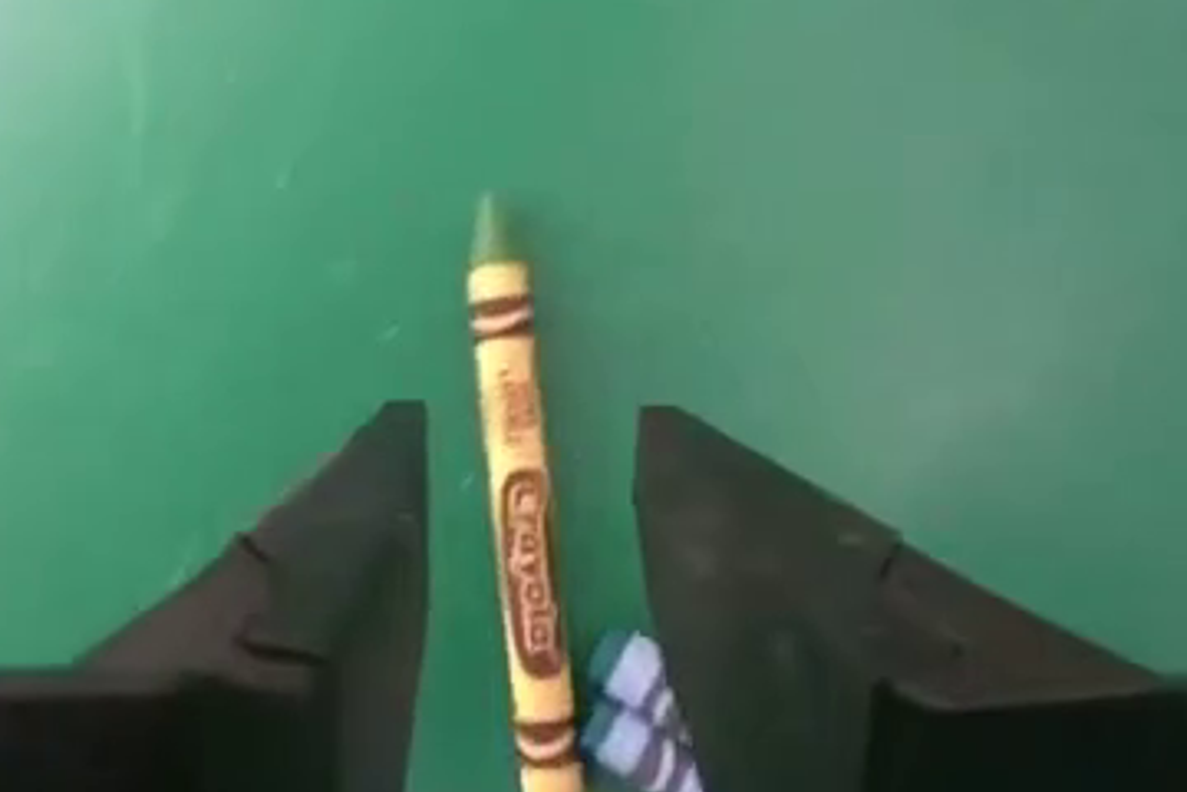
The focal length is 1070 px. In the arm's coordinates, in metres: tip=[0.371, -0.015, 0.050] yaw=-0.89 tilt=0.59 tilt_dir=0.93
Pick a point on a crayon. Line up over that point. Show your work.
Crayon: at (499, 285)
Where the gripper would land: (567, 467)
Gap right in the picture ≈ -0.009 m
Gap up in the picture ≈ 0.027 m
Picture right, in the arm's axes = (cos(yaw), sin(yaw)) = (cos(-0.89), sin(-0.89)) = (0.629, -0.777)
Picture up, in the arm's axes = (-sin(yaw), cos(yaw)) = (0.777, 0.629)
Move = gap right × picture right + gap up × picture up = -0.009 × (0.629, -0.777) + 0.027 × (0.777, 0.629) = (0.015, 0.024) m
New position = tip + move = (0.371, -0.015) + (0.015, 0.024) = (0.386, 0.009) m
Distance to move = √(0.015² + 0.024²) = 0.028 m
Lined up before the move (within 0.02 m)? 0.028 ≥ 0.02, so no
